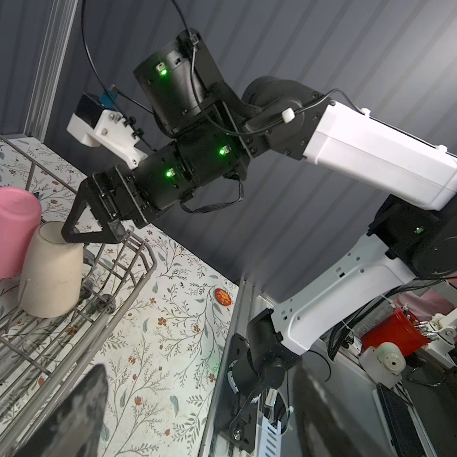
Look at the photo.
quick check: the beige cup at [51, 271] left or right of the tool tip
left
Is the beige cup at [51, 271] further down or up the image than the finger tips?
The beige cup at [51, 271] is further up in the image.
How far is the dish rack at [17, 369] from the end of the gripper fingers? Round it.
roughly 36 cm
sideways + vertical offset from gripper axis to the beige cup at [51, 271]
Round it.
Shift 18 cm left and 11 cm down.
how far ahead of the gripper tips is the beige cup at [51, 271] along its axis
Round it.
21 cm from the fingertips.
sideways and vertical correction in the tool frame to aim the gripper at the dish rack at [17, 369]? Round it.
Move 23 cm left and 22 cm down.
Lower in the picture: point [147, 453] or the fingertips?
Point [147, 453] is lower in the picture.
